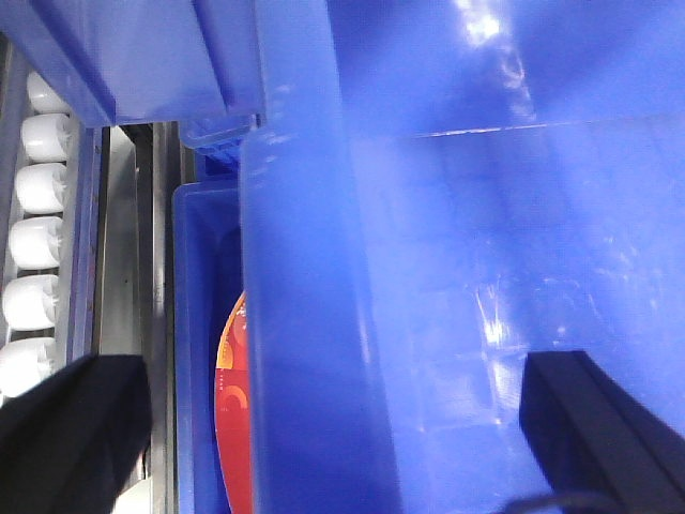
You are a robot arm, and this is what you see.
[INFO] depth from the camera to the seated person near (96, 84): Can't see any seated person
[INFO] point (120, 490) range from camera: 10.4 centimeters
